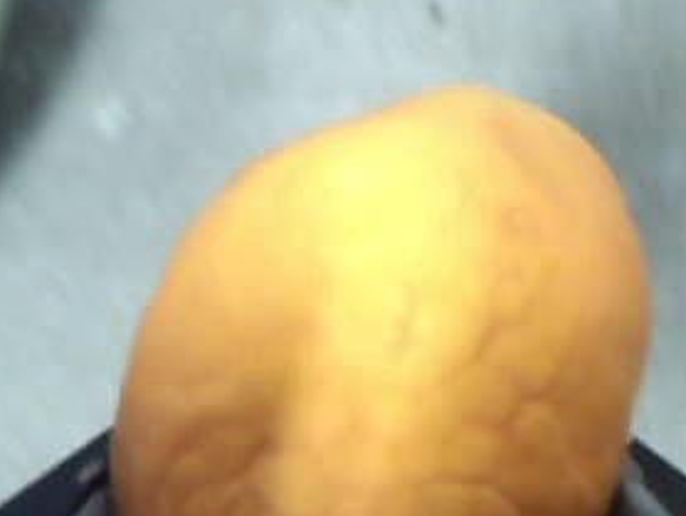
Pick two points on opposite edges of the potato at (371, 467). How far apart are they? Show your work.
Physical span ≈ 4.8 cm
Endpoints: (118, 420), (607, 512)
Apparent span = √((607 - 118)² + (512 - 420)²) = 498 px
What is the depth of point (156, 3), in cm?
29.2
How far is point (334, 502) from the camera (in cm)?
9.2
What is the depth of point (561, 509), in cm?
10.1
